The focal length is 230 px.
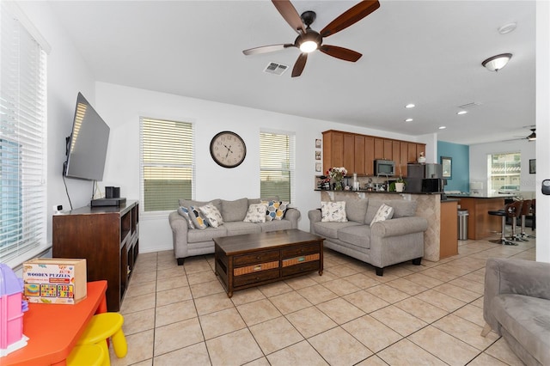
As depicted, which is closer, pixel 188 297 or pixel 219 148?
pixel 188 297

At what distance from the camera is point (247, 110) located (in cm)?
482

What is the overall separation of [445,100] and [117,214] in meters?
5.33

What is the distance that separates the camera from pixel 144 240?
398 cm

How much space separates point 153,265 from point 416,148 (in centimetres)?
756

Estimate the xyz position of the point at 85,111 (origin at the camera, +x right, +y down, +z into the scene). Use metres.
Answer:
(-1.86, -0.71, 2.30)

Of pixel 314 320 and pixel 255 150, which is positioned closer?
pixel 314 320

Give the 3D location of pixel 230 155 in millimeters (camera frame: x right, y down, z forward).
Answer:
(-874, -534, 4625)

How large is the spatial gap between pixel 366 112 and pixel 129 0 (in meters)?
4.46

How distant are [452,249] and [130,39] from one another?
5.41 m

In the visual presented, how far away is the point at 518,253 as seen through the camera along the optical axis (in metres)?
4.07

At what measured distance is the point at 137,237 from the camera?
11.8 feet

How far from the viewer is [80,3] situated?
2064mm

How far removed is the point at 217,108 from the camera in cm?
452

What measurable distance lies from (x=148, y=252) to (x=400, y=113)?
18.8ft

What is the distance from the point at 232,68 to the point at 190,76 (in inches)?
28.3

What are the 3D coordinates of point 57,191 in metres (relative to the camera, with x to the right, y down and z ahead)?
(-2.08, 0.08, 2.23)

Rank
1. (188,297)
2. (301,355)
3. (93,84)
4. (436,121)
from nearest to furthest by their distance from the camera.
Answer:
(301,355)
(188,297)
(93,84)
(436,121)

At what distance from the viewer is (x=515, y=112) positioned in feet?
16.1

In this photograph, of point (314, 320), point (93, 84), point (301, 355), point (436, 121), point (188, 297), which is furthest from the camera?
point (436, 121)

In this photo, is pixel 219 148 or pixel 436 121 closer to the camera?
pixel 219 148

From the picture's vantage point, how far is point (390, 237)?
3051mm

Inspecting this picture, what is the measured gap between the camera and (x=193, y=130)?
4352 mm
